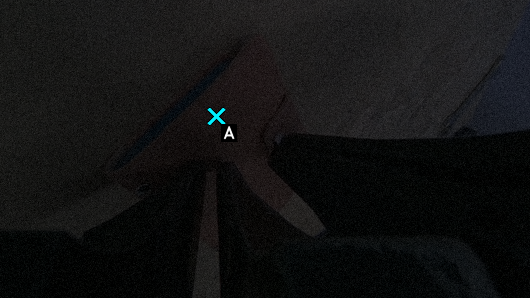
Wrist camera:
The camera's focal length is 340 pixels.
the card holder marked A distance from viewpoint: 142 mm
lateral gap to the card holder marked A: Right by 5 mm
